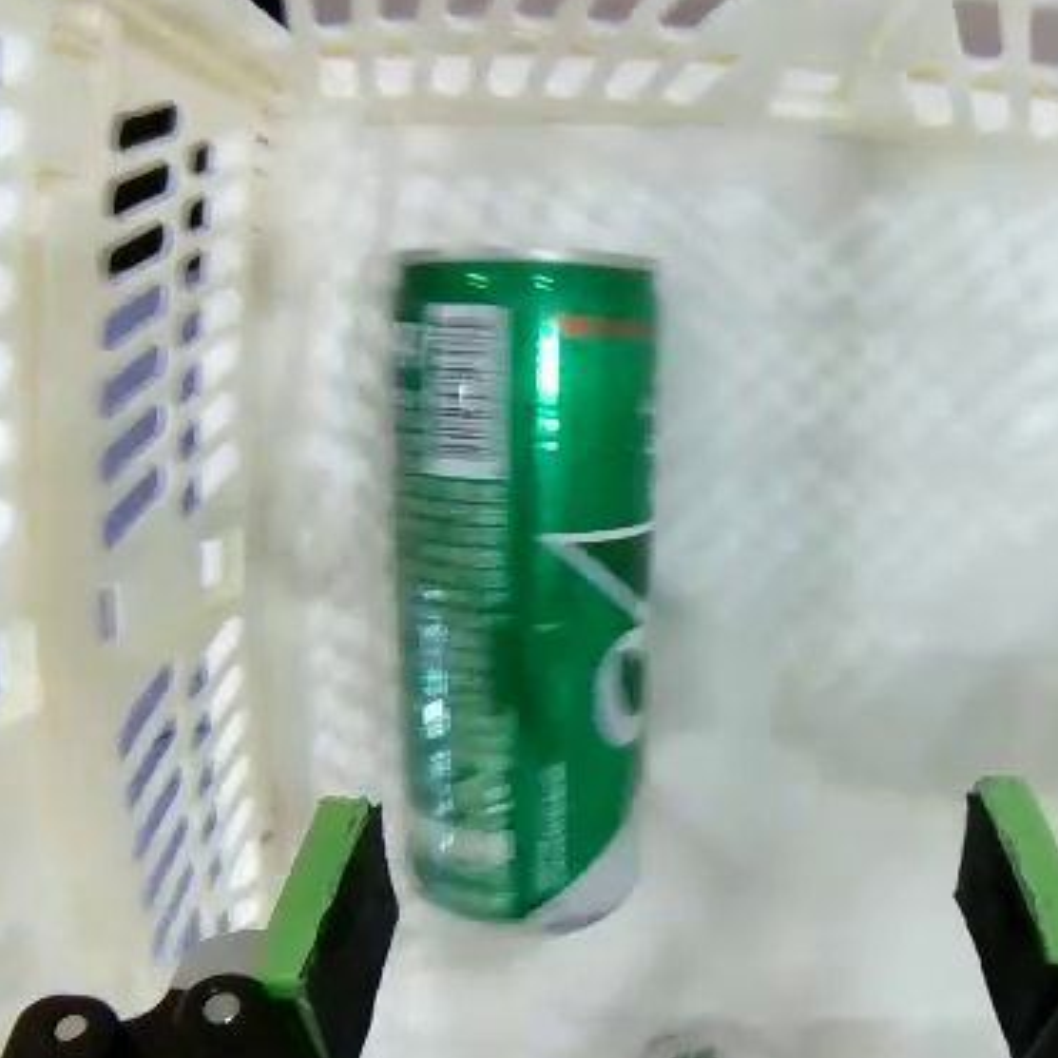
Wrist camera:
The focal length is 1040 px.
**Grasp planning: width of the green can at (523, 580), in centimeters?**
Approximately 4.5 cm.

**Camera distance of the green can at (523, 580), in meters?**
Approximately 0.174 m.

